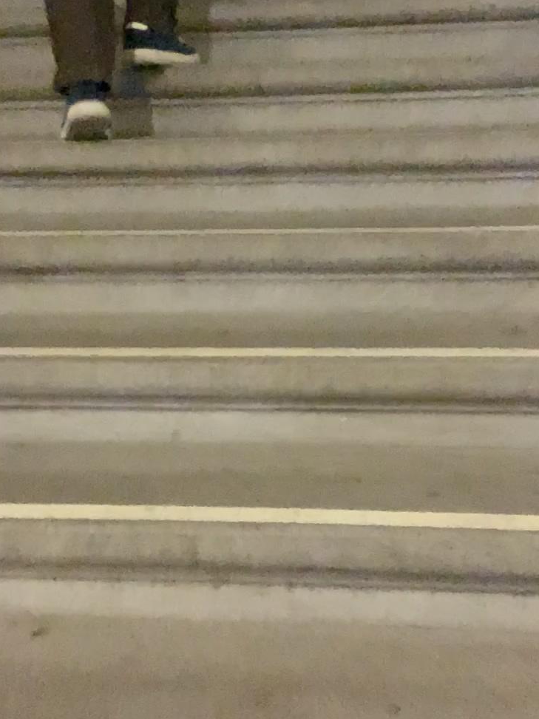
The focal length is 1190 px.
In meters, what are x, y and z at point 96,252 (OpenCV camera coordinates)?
(-0.33, -0.20, 2.24)

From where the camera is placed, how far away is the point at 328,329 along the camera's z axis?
1.98 m

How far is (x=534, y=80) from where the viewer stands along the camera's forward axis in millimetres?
2599

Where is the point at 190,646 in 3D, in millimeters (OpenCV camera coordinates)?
(-103, 372, 1560)

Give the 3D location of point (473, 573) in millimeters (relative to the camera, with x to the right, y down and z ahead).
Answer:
(267, 281, 1568)

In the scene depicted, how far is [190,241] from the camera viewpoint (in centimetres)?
225

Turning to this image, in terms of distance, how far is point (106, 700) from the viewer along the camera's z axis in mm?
1439

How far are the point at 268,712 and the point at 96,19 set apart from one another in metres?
1.71

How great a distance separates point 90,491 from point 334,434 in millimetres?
388

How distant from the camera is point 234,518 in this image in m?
1.63

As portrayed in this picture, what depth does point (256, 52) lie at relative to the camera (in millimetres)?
2824

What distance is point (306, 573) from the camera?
63.4 inches

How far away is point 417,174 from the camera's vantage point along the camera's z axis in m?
2.37

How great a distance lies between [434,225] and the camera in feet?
7.30
